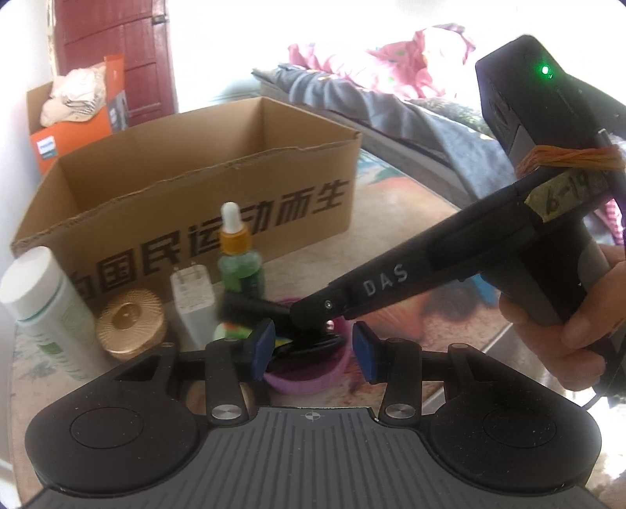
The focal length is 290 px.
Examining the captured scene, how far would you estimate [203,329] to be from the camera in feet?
0.600

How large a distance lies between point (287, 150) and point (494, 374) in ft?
0.576

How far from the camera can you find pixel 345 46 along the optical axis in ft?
2.725

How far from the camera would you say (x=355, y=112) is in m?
0.602

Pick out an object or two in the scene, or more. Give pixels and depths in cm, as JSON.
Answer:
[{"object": "green dropper bottle", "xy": [239, 262], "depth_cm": 17.5}, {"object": "cardboard box", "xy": [203, 172], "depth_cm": 16.6}, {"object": "purple bowl", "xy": [313, 376], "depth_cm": 16.3}]

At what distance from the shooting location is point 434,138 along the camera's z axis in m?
0.437

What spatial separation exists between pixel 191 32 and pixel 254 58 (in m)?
0.499

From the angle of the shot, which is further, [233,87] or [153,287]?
[233,87]

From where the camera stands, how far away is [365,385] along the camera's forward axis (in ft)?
0.594

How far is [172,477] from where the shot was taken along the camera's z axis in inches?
1.50

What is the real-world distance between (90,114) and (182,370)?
127.2 cm

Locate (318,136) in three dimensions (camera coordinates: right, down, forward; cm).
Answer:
(0.5, -11.3, 25.7)

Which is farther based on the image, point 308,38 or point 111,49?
point 308,38

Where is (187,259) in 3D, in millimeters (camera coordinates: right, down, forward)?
(-92, 1, 200)

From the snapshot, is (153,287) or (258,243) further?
(258,243)

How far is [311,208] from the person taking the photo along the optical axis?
0.236 m

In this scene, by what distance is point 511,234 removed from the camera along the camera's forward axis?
0.061 meters

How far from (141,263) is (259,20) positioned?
6.788ft
